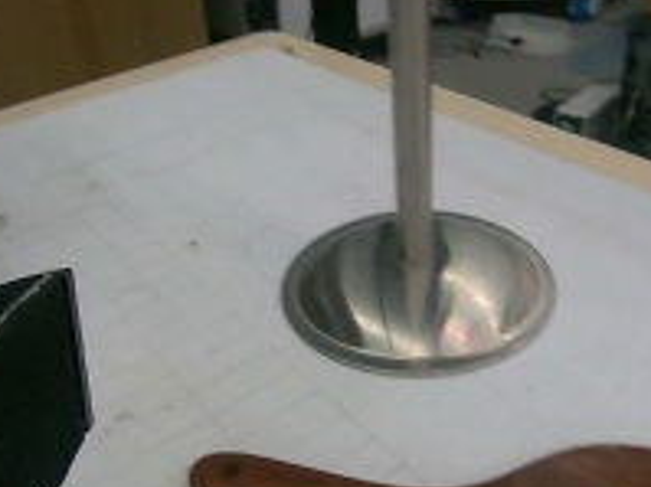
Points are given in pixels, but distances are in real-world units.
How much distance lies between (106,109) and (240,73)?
0.136 m

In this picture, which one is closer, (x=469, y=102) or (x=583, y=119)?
(x=469, y=102)

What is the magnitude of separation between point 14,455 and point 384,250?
1.130 ft

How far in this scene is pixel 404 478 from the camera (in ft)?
0.929

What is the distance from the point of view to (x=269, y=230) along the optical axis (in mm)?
452

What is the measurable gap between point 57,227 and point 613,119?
1.604 meters

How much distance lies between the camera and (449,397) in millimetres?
319

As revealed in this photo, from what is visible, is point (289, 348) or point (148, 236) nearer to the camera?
point (289, 348)

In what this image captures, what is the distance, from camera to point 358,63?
69.8cm

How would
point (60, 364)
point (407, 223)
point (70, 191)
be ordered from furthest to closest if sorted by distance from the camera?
point (70, 191)
point (407, 223)
point (60, 364)

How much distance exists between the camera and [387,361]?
0.336 m

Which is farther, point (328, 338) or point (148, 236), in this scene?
point (148, 236)

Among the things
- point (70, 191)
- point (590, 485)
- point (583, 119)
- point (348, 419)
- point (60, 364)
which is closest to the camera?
point (60, 364)

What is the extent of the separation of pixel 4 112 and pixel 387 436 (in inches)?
23.10

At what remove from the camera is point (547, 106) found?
7.273 feet

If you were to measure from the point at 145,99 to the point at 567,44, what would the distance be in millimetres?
2373

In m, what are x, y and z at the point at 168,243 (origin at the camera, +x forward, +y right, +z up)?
(0.450, -0.099, 0.000)

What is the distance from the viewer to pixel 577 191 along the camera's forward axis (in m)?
0.459

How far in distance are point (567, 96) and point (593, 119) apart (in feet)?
1.916

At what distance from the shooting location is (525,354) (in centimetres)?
33.8

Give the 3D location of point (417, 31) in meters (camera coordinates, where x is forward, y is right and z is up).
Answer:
(0.308, 0.039, 0.091)

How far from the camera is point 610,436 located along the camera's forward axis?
29.1 cm

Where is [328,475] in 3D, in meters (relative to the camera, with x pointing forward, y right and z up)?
(0.271, 0.001, -0.090)
